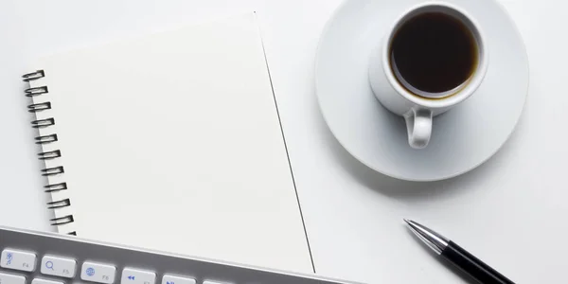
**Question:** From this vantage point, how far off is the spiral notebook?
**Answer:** 47.7 cm

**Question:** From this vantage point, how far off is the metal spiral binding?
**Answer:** 48.3 cm

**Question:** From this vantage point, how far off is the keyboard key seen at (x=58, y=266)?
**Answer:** 40.7 cm

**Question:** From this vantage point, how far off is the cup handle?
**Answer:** 41.6 cm

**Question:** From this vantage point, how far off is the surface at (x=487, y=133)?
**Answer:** 46.0 cm

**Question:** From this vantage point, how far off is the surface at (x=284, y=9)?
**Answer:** 47.9 cm

